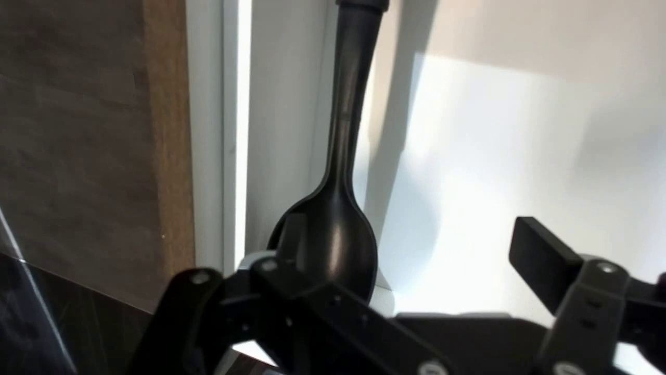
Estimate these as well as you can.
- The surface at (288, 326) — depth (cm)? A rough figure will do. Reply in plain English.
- I'd estimate 10 centimetres.
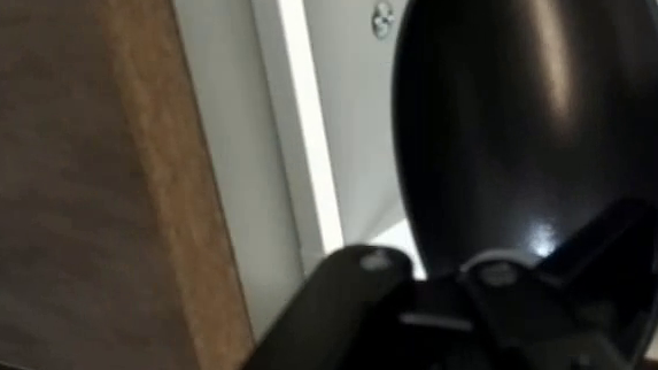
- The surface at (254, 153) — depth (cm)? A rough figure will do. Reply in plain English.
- I'd estimate 19 centimetres.
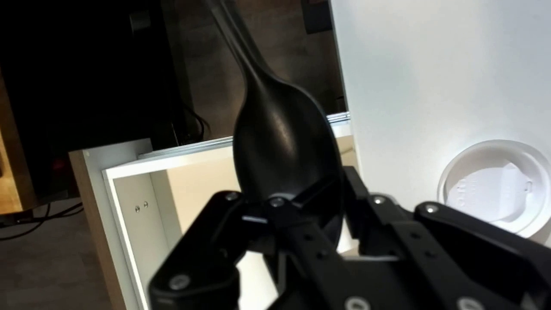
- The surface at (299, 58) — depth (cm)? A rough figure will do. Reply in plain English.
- I'd estimate 114 centimetres.
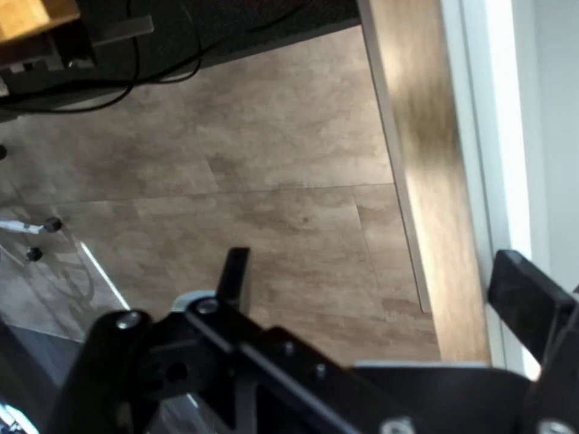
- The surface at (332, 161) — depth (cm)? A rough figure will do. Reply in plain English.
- I'd estimate 114 centimetres.
